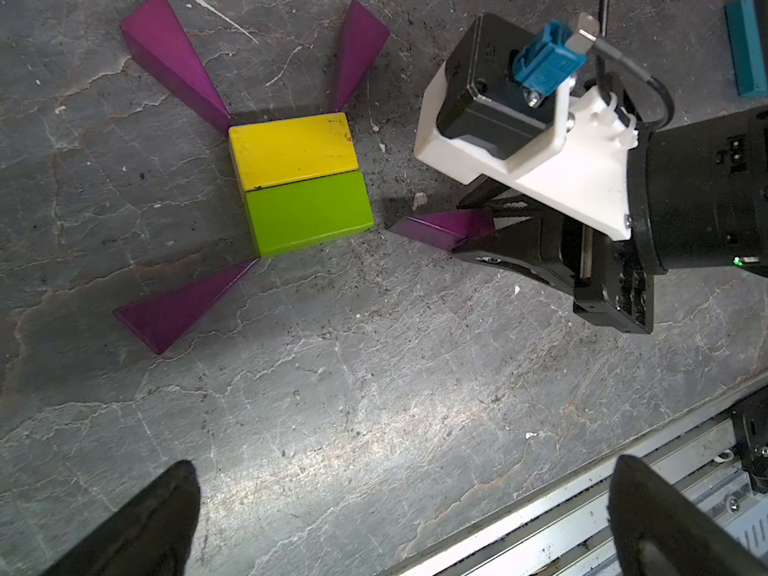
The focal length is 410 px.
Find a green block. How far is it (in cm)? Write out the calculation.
Position in the image: (301, 213)
Edge pixels: (250, 226), (368, 197)
Size in pixels = √((368 − 250)² + (226 − 197)²) = 122 px
Physical size ≈ 6.0 cm
Depth = focal length × physical size / size in pixels = 410 × 6.0 / 122 = 20.2 cm
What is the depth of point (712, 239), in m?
0.16
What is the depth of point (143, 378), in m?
0.20
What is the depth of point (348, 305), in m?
0.24
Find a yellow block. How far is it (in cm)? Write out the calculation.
Position in the image: (284, 151)
Edge pixels: (233, 160), (351, 137)
Size in pixels = √((351 − 233)² + (160 − 137)²) = 120 px
Physical size ≈ 6.0 cm
Depth = focal length × physical size / size in pixels = 410 × 6.0 / 120 = 20.5 cm
